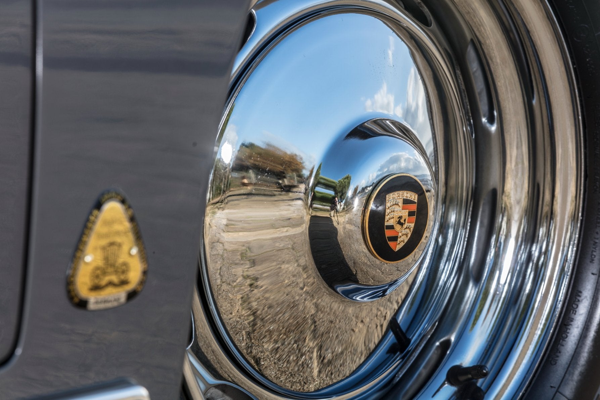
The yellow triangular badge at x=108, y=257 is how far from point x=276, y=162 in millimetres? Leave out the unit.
255
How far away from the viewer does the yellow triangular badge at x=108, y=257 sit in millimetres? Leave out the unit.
475
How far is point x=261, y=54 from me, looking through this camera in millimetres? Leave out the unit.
694
